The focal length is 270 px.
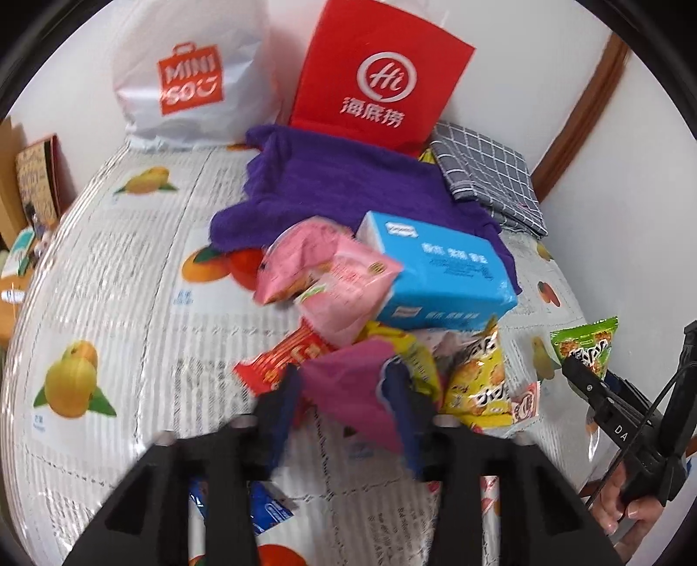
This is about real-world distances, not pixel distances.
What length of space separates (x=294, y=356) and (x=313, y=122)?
1.158 feet

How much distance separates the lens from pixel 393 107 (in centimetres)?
32.4

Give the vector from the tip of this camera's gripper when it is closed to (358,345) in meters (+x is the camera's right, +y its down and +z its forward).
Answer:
(0.009, -0.011, 0.014)

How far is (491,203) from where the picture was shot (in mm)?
385

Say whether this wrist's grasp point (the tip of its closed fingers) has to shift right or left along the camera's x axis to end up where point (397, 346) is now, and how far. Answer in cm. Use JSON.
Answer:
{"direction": "right", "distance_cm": 3.1}

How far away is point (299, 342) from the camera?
0.17m

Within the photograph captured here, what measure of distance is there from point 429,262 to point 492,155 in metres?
0.50

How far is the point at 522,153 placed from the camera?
0.53m

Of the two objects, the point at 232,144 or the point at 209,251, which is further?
the point at 232,144

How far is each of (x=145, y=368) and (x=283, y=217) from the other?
16.7 cm

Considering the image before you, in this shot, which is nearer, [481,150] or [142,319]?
[142,319]

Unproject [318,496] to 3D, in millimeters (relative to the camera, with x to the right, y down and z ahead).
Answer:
(-16, 124, 137)

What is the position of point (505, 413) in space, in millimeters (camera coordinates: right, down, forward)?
(133, 92, 176)

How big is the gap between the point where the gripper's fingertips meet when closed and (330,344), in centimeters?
5.2

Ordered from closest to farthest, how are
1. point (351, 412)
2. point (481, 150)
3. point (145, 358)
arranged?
point (351, 412) < point (145, 358) < point (481, 150)

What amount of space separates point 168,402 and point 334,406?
11.2 centimetres

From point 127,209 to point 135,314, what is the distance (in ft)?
0.46

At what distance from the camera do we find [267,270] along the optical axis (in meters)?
0.18

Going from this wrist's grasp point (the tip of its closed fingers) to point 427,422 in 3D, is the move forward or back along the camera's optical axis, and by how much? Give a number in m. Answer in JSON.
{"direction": "back", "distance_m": 0.053}

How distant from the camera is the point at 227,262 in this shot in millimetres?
215

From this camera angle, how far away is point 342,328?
17.7cm

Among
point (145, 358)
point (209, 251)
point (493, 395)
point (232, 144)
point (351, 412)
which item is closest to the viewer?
point (351, 412)

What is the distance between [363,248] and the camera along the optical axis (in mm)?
180

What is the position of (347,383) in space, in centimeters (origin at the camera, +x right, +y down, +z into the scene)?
(0.2, 4.2, 13.2)

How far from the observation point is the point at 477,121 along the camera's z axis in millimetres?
457

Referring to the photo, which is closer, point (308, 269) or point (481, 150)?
point (308, 269)

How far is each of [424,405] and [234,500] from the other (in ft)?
0.22
